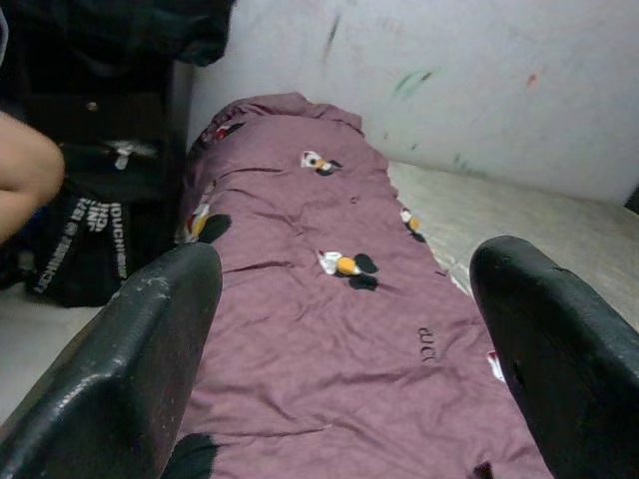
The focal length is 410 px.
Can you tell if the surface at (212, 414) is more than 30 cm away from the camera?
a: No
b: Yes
b
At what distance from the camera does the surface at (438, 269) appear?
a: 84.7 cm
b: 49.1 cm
a
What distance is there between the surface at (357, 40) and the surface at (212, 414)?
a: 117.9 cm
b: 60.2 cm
a
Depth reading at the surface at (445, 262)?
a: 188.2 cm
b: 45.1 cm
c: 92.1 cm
c
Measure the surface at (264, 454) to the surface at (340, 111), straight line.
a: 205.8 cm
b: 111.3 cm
b
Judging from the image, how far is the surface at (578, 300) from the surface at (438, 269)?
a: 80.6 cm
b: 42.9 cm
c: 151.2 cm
a
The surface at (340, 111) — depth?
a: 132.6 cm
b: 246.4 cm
a
